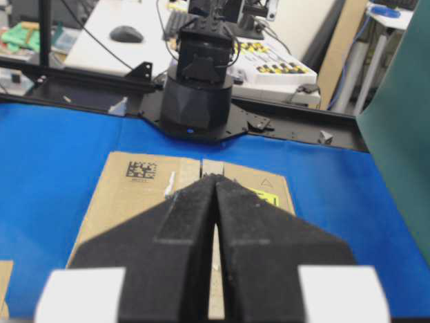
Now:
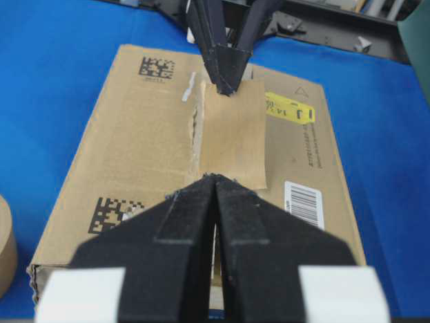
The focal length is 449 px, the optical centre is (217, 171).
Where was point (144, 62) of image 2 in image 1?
[130, 166]
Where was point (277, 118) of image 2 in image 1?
hidden
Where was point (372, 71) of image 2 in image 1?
[335, 160]
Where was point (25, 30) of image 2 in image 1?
[25, 142]
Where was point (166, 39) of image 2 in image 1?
[150, 143]
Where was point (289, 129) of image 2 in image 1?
hidden
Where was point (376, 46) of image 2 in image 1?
[338, 138]
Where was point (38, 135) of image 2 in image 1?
[37, 233]
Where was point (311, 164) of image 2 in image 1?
hidden
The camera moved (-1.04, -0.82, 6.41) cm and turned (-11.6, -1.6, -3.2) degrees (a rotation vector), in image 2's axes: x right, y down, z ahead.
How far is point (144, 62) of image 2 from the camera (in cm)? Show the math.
In image 1: (130, 166)
Lens distortion: small
Corrected for the turn = (130, 166) rotated by (11.6, 1.6, 3.2) degrees = (144, 69)
Parallax in y = 69 - 62 = 7 px, too small to triangulate
Estimated depth ≈ 41.4 cm
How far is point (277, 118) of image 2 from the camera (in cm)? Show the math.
In image 1: hidden, so can't triangulate
Estimated depth ≈ 39.5 cm
